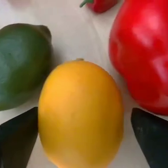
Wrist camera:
In the end effector's own frame, reaching the big red pepper at 156,52 takes a move of 27 mm right, 47 mm up and 29 mm back.
Distance from the fingertips to the yellow lemon at 81,112: 30 mm.
